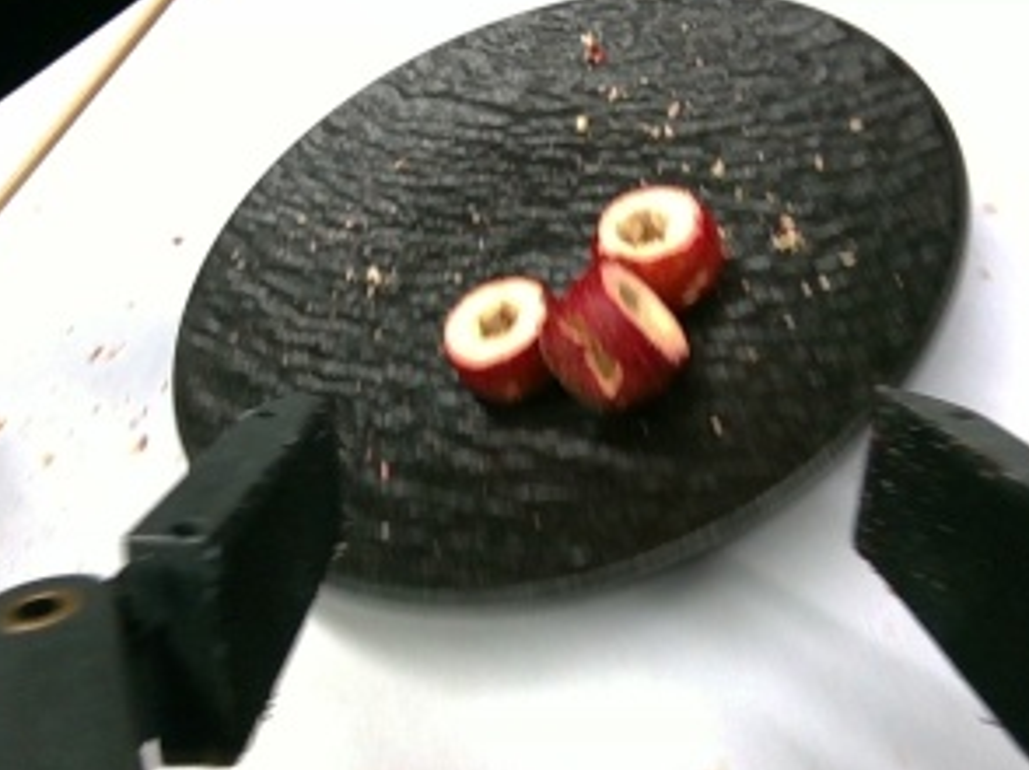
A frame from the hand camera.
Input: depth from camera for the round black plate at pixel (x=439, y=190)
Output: 23.8 centimetres
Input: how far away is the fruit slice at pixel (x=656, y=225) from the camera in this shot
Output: 17.9 centimetres
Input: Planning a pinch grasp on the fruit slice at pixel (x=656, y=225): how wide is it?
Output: 3.0 centimetres
